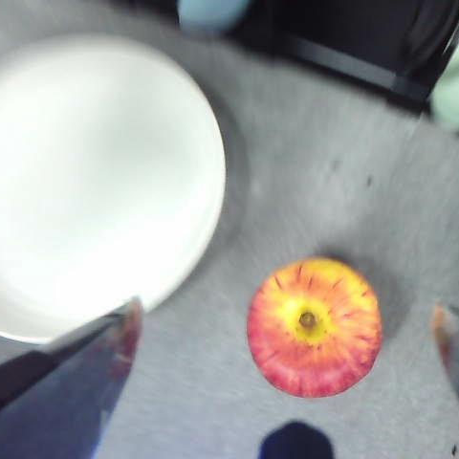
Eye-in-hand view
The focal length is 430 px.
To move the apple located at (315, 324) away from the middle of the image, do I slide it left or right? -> right
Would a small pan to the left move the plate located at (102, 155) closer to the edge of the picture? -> no
